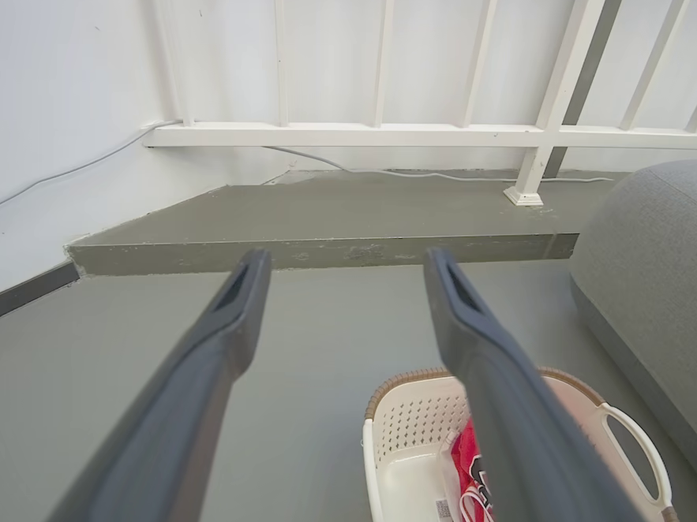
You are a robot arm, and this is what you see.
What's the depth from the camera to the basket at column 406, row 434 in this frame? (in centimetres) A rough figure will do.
51 centimetres

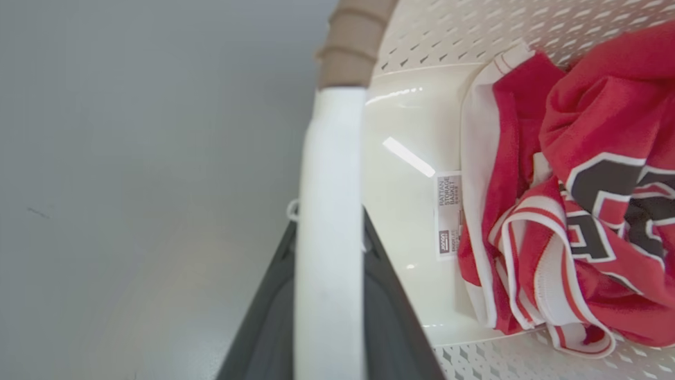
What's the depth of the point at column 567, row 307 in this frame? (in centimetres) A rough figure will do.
16 centimetres

